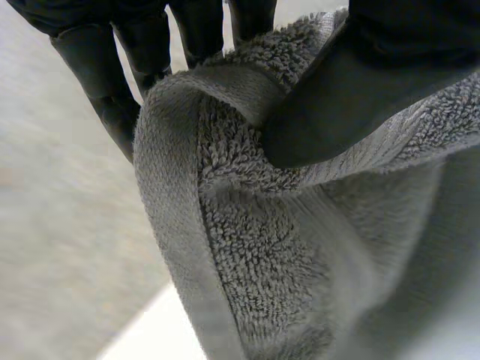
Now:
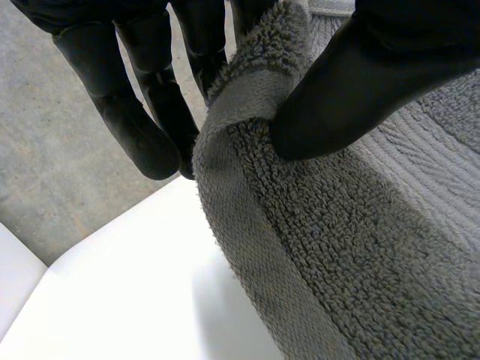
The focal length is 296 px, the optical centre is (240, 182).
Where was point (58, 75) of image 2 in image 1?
[15, 264]
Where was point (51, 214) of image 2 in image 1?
out of view
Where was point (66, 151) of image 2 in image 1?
[25, 327]
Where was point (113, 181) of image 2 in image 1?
[72, 341]
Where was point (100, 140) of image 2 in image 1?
[56, 308]
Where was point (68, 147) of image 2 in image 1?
[27, 323]
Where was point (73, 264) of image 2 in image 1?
out of view
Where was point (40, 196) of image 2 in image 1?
out of view
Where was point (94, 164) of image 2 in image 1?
[52, 331]
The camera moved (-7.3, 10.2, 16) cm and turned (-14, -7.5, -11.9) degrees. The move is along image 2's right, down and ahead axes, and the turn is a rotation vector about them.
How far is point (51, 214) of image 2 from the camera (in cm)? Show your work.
Match in image 1: out of view, so can't triangulate
Estimated depth ≈ 52.6 cm
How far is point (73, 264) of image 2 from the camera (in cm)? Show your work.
Match in image 1: out of view, so can't triangulate
Estimated depth ≈ 46.7 cm
